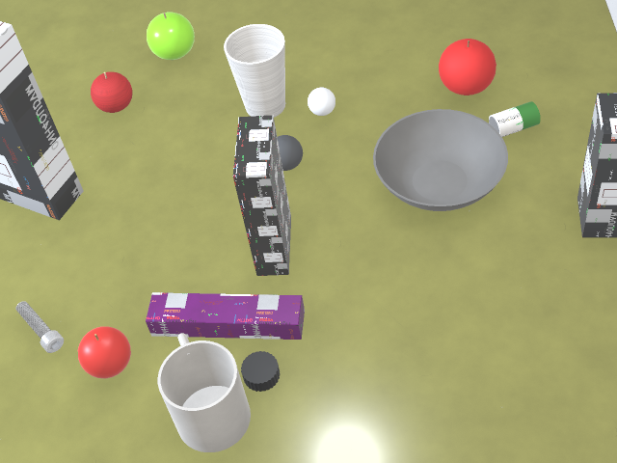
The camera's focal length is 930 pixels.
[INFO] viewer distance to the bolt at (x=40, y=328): 1.11 metres
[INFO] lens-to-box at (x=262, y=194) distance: 1.04 metres
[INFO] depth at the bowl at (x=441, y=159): 1.24 metres
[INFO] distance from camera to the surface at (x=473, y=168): 1.22 metres
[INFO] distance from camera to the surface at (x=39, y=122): 1.15 metres
